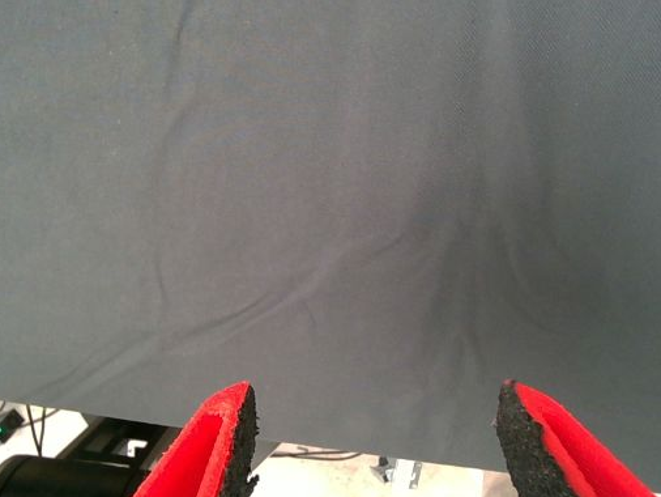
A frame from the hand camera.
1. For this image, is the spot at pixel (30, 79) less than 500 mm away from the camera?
Yes
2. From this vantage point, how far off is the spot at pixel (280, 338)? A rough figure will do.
About 273 mm
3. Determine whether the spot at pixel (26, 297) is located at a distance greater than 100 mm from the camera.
Yes
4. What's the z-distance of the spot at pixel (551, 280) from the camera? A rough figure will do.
About 256 mm
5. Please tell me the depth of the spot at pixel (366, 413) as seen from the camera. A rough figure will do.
About 289 mm
